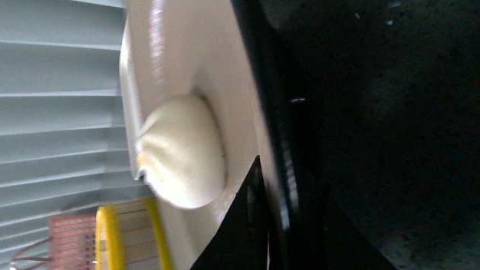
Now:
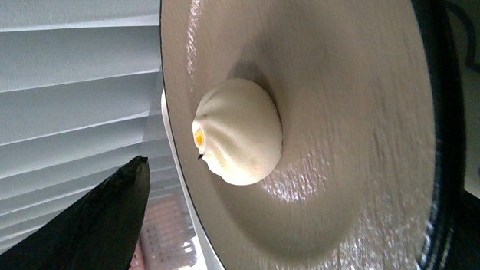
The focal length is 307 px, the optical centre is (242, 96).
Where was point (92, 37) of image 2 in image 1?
[81, 13]
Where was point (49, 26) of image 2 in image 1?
out of view
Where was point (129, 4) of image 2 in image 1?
out of view
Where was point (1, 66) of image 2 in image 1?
[17, 20]
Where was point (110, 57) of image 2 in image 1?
[92, 29]
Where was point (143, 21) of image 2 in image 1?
[115, 0]
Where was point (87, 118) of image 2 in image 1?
[70, 85]
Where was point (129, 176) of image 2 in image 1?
on the gripper
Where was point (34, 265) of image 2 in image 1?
on the gripper
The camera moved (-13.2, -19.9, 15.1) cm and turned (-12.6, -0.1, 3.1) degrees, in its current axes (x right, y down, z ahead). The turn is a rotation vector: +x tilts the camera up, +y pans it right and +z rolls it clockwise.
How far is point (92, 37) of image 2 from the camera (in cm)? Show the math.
Same point in image 1: (81, 13)
Lens distortion: small
With the camera's turn undone = (81, 13) rotated by (12.6, 0.1, -3.1) degrees = (61, -55)
Shift in y = -55 - 37 = -92 px
Pixels from centre = -55 - 96 = -151 px
Depth = (focal length × move down - pixels from centre × move ahead) / shift = (307 × (-19.9) - (-151) × 15.1) / (-92) = (-6109.3 - (-2280.1)) / (-92) = -3829.2 / (-92) = 41.6 cm
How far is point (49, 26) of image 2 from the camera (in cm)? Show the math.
Same point in image 1: out of view, so can't triangulate
Depth ≈ 32.2 cm
